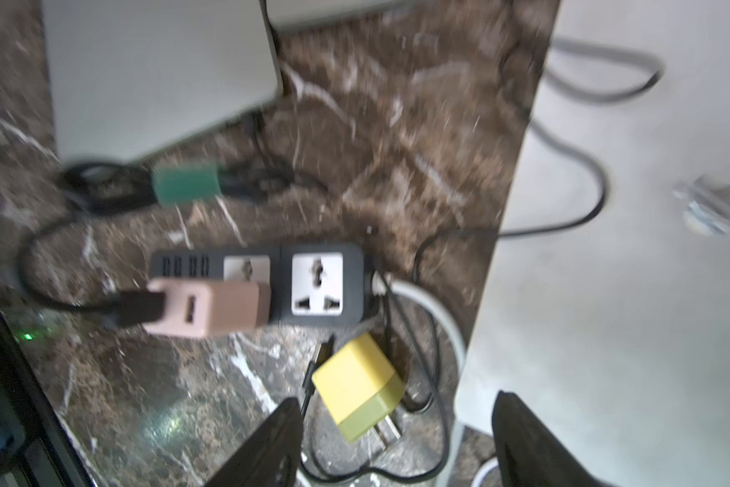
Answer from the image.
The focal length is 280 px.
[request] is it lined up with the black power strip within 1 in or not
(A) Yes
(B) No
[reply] (B)
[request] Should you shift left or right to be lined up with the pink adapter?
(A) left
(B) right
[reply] (A)
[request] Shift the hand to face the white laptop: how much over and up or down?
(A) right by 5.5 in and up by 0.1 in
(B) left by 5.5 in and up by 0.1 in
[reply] (A)
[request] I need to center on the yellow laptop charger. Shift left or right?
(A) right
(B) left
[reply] (B)
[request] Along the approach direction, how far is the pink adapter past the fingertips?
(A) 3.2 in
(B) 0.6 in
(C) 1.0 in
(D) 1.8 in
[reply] (D)
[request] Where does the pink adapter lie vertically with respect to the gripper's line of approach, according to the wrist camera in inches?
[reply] up by 0.2 in
